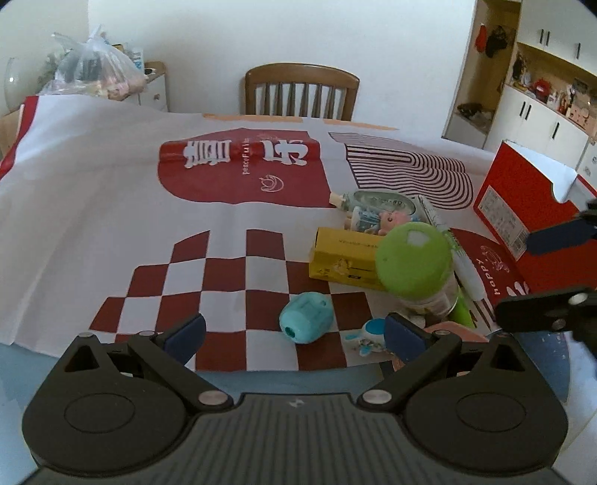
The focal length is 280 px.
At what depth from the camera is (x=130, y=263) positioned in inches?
8.23

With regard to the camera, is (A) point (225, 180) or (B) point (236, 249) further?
(A) point (225, 180)

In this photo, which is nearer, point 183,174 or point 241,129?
point 183,174

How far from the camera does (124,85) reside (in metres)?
0.532

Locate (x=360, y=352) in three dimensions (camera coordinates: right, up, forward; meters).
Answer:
(0.043, -0.069, 0.174)

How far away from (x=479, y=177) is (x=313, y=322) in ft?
1.345

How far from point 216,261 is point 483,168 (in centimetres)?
50.5

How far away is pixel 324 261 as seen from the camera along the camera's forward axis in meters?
0.206

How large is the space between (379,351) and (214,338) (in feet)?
0.352

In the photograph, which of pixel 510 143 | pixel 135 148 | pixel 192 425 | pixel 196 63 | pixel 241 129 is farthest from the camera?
pixel 196 63

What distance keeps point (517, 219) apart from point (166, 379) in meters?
0.353

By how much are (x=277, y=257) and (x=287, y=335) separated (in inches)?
2.88

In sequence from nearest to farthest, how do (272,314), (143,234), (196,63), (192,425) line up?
1. (192,425)
2. (272,314)
3. (143,234)
4. (196,63)

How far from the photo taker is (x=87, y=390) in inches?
1.94

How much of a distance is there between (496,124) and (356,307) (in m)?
2.683

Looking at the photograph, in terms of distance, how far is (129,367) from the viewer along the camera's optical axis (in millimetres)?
74

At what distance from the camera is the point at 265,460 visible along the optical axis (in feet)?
0.130

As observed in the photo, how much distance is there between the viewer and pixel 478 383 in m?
0.054

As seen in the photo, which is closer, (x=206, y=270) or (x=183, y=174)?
(x=206, y=270)

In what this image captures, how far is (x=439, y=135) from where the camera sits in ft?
3.944

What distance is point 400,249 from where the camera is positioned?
0.146 metres

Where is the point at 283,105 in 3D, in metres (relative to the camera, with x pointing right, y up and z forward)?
(-0.050, 0.574, 1.022)

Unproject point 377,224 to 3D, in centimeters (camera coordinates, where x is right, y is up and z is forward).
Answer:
(7.4, 2.1, 24.5)
